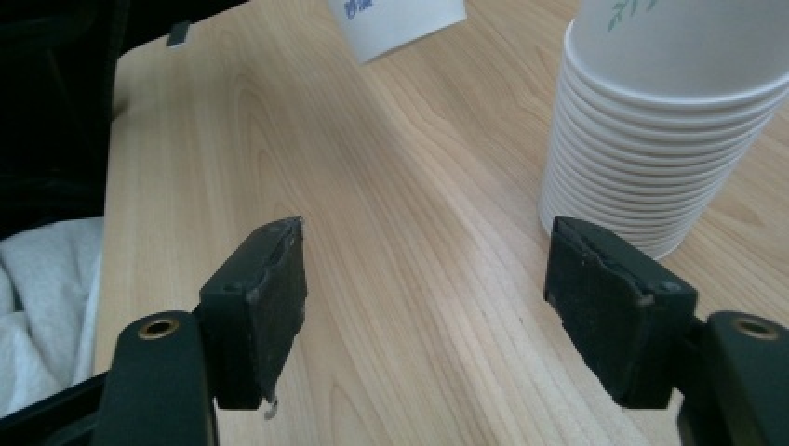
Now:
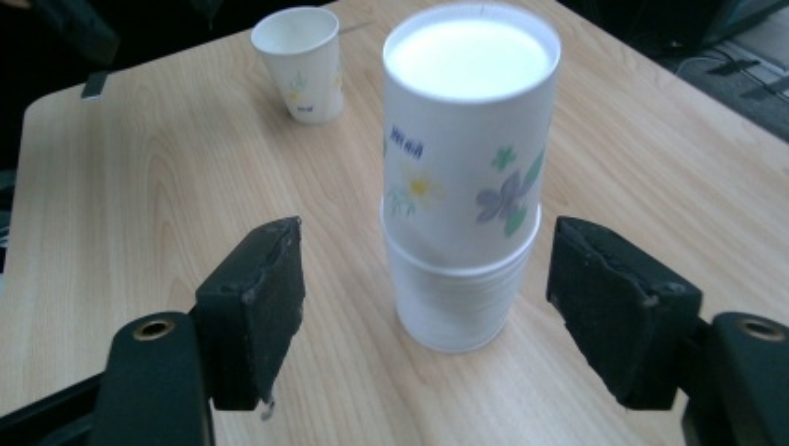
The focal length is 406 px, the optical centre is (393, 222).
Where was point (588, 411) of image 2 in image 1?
out of view
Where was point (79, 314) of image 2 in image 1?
[180, 241]
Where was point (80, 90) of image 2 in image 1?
[165, 40]
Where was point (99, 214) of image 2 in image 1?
[192, 147]
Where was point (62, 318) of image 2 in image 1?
[164, 246]
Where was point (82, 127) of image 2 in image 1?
[169, 71]
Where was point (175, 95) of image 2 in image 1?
[259, 35]
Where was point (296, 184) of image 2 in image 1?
[400, 105]
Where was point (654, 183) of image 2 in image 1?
out of view
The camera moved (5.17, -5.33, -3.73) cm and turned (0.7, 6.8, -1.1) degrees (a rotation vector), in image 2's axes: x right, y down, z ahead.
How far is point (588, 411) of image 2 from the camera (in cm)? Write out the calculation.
Same point in image 1: out of view, so can't triangulate
Depth by eye: about 22.3 cm
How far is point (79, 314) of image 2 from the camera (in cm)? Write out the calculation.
Same point in image 1: (180, 241)
Lens distortion: small
Without the rotation = (180, 241) rotated by (-0.7, -6.8, 1.1) degrees = (114, 243)
Disparity in y = 243 - 314 = -71 px
Pixels from centre = 243 - 222 = 21 px
Depth = (focal length * move down - pixels from centre * move ahead) / disparity = (406 * (-5.33) - 21 * (-3.73)) / (-71) = (-2163.98 - (-78.33)) / (-71) = -2085.65 / (-71) = 29.4 cm
